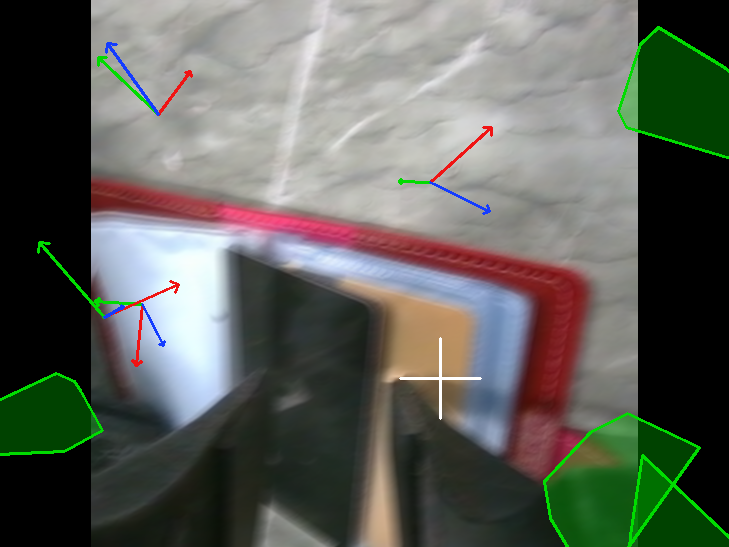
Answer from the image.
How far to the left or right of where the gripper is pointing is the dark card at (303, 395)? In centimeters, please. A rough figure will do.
1 cm left
